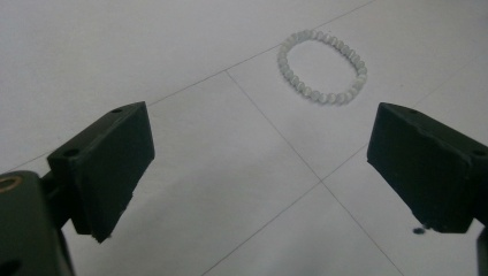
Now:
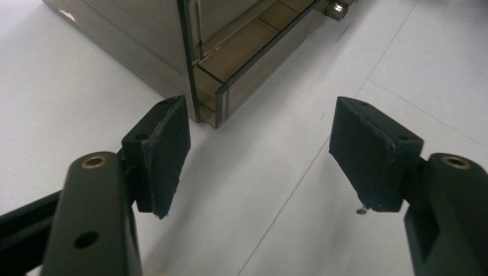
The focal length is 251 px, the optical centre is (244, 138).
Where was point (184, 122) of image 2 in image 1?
on the gripper
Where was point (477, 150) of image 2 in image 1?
out of view
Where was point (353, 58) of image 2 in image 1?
out of view
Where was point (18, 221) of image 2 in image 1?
on the gripper
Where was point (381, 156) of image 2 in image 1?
on the gripper
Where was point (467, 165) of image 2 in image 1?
on the gripper
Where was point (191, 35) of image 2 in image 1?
out of view
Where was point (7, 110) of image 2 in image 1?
out of view
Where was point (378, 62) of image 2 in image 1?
out of view
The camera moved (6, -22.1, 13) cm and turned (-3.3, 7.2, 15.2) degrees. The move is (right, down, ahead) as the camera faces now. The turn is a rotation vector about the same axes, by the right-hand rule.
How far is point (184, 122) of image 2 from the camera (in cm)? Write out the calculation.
Same point in image 1: it moves with the camera, so can't triangulate
Depth by eye ≈ 9.9 cm
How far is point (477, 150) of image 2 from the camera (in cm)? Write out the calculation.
Same point in image 1: out of view, so can't triangulate
Depth by eye ≈ 13.6 cm
